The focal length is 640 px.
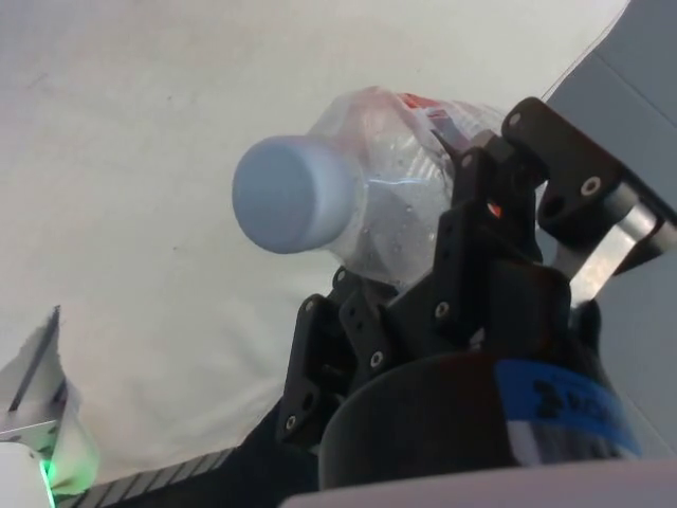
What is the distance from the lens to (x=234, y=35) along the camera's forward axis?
1.320 ft

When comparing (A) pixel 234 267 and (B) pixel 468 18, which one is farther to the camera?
(A) pixel 234 267

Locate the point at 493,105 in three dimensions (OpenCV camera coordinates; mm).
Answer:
(151, -158, 638)

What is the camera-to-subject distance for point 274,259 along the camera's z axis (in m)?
0.65

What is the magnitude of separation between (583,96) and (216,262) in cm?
89.2

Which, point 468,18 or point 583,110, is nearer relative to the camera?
point 468,18

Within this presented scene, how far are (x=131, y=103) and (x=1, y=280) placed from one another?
0.17m

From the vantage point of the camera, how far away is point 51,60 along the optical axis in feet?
1.15

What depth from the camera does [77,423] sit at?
61.4cm

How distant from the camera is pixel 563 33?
603 millimetres

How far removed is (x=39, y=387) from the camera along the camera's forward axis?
1.983ft

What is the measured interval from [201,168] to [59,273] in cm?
13.4

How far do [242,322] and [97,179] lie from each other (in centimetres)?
31.3

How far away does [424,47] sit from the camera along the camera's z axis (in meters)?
0.51

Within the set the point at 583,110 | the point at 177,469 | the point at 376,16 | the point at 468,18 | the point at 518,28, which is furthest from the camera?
the point at 583,110

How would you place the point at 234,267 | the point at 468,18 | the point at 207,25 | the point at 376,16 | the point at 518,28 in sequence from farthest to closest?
the point at 234,267 > the point at 518,28 > the point at 468,18 > the point at 376,16 > the point at 207,25

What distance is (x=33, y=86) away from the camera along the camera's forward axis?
0.36 m

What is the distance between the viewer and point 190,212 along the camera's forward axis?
0.52 m

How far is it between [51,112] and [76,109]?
0.01 m

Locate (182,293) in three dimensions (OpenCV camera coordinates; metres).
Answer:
(-0.148, 0.026, 0.606)

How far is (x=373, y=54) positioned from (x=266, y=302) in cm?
32.0

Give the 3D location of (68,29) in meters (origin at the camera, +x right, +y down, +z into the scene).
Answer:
(-0.143, -0.124, 0.341)

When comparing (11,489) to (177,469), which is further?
(177,469)
